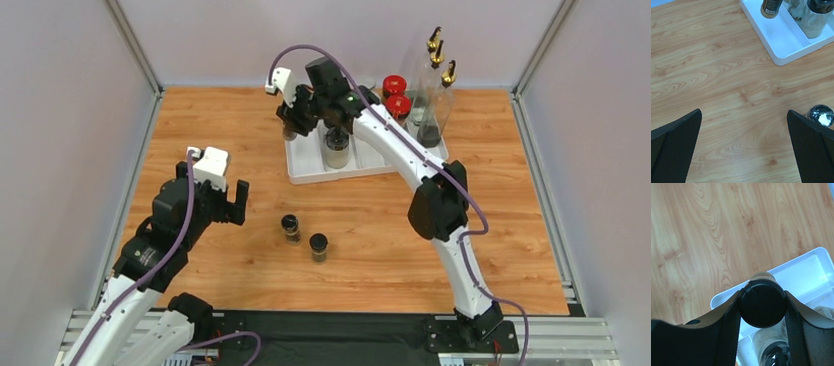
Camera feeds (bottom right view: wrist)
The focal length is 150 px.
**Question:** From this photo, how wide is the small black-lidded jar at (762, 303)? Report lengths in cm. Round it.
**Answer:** Roughly 4 cm.

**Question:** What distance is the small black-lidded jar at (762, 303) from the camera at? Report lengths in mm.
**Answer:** Somewhere near 117 mm.

